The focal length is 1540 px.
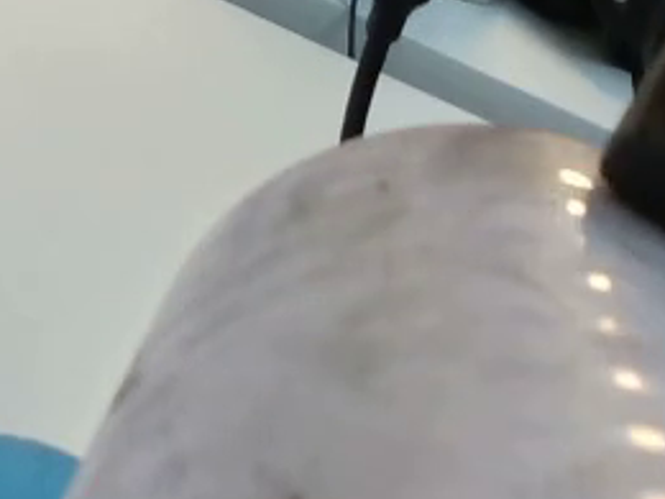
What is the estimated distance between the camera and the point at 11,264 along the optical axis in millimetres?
634

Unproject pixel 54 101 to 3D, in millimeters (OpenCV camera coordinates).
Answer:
(-138, -74, 771)

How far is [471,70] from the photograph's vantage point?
1.08m

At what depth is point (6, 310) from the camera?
1.985 feet

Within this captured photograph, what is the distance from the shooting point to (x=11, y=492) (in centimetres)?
39.6

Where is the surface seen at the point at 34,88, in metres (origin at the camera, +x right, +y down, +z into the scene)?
(-0.148, -0.080, 0.771)

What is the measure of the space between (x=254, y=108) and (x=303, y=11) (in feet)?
0.84

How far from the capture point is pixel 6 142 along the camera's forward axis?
0.72 meters

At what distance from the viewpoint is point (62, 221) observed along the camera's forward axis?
0.68 metres

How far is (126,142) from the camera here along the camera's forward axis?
0.77 meters

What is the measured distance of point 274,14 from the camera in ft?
3.63

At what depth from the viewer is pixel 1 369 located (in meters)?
0.57

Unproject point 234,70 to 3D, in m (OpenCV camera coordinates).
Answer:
(-0.057, -0.103, 0.899)
